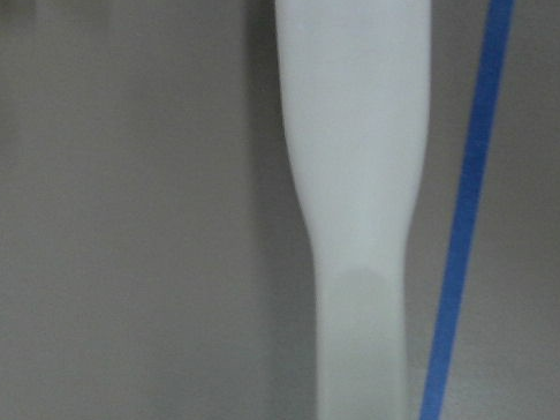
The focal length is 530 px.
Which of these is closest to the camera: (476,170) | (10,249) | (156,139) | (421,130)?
(421,130)

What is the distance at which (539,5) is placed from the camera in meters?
0.209

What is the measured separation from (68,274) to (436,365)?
188mm

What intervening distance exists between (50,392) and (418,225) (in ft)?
0.702

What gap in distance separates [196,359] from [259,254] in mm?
67

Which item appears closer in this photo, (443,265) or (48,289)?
(443,265)

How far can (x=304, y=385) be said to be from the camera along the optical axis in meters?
0.273

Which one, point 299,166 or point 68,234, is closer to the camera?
point 299,166

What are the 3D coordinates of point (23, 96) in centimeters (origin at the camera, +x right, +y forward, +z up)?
(-11.9, 25.4, 5.3)

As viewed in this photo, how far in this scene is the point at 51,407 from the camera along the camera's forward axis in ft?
0.981

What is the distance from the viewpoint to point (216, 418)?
0.286 m

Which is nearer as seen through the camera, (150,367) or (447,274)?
(447,274)

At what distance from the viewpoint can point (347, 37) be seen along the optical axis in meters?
0.138

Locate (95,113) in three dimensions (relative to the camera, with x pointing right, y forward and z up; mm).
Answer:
(-85, 251, 45)

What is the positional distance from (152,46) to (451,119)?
0.135 metres

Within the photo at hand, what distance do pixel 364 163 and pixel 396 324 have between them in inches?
1.84

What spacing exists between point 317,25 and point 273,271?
0.143 meters

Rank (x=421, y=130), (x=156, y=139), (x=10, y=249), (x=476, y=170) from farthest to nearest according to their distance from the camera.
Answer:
(x=10, y=249) > (x=156, y=139) > (x=476, y=170) > (x=421, y=130)

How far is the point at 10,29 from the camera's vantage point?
0.808ft

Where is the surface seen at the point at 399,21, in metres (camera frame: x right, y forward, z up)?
(0.032, 0.139, 0.050)

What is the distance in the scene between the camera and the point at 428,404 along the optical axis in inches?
10.45

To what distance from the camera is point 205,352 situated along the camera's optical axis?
276 millimetres

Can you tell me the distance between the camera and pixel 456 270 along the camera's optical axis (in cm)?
24.4
